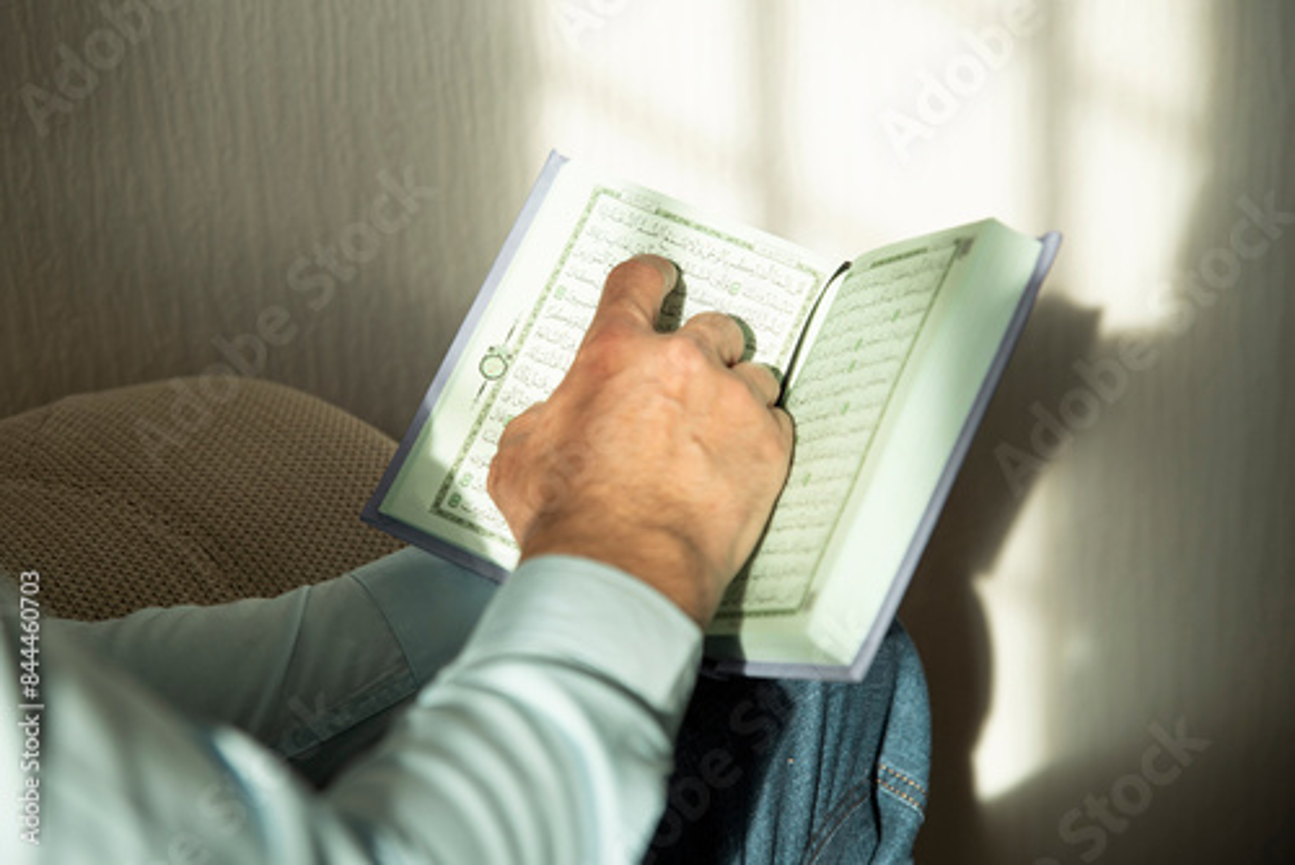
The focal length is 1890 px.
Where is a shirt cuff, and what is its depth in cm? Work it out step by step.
Pixel: (594, 628)
Opposite edges: (495, 599), (700, 659)
Size in pixels = √((700 - 495)² + (659 - 599)²) = 214 px
Real size ≈ 7.9 cm
Depth = focal length × real size / size in pixels = 1890 × 7.9 / 214 = 69.8 cm
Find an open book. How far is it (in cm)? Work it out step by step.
Pixel: (806, 325)
Opposite edges: (433, 381), (982, 413)
Size in pixels = √((982 - 433)² + (413 - 381)²) = 550 px
Real size ≈ 24.8 cm
Depth = focal length × real size / size in pixels = 1890 × 24.8 / 550 = 85.2 cm
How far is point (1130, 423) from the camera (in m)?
1.227
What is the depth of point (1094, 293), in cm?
120.0
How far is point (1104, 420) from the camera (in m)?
1.228
